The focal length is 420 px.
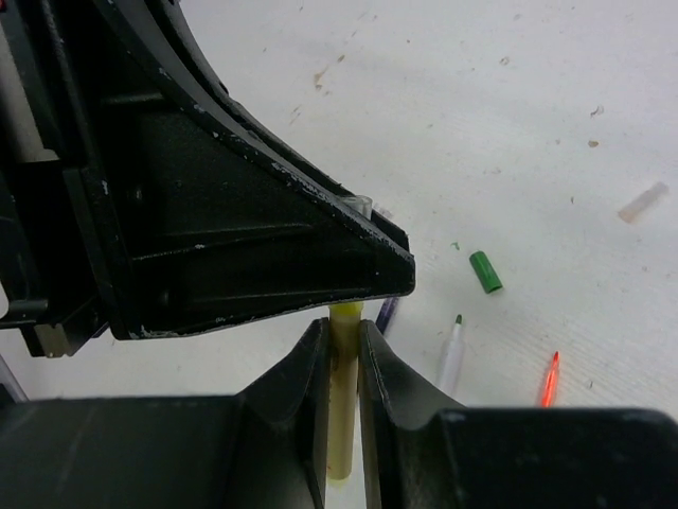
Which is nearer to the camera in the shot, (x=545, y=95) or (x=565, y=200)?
(x=565, y=200)

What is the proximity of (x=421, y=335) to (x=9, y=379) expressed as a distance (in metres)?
0.482

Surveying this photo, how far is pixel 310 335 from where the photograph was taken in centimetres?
12.3

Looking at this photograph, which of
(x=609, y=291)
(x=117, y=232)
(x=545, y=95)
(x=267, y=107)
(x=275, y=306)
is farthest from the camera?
(x=267, y=107)

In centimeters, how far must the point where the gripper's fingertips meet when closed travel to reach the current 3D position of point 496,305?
18.8

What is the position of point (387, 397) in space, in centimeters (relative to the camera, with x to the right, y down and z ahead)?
(0.8, 2.6, 8.1)

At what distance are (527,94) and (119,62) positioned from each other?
1.081 ft

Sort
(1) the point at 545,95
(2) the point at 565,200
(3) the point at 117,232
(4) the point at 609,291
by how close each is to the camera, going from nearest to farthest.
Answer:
(3) the point at 117,232, (4) the point at 609,291, (2) the point at 565,200, (1) the point at 545,95

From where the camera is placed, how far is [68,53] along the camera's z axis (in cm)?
8.5

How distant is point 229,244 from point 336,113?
1.074 feet

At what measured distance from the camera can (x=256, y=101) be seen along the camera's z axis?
17.95 inches

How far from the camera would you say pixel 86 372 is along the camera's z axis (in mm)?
436

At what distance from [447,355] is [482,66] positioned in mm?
252

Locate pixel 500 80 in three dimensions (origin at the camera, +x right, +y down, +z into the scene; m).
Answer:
(0.131, -0.154, 0.353)

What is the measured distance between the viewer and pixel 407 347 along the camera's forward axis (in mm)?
317

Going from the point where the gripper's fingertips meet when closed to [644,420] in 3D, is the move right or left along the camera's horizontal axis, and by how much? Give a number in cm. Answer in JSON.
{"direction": "right", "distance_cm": 2.5}

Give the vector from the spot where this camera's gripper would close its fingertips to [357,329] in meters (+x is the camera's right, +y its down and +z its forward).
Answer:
(0.005, 0.005, -0.010)

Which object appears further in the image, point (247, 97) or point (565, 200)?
point (247, 97)

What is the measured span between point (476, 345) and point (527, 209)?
109 millimetres

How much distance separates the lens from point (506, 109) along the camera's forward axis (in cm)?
34.3

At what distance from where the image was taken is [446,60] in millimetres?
379

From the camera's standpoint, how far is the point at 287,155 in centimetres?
12.8

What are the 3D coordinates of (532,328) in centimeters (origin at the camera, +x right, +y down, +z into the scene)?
(12.8, 4.7, 28.8)

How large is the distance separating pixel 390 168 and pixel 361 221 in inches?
10.22

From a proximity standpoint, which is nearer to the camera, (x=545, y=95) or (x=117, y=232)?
(x=117, y=232)

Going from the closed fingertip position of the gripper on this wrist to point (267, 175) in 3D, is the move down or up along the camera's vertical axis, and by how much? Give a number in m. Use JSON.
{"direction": "up", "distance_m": 0.040}

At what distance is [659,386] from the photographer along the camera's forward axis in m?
0.252
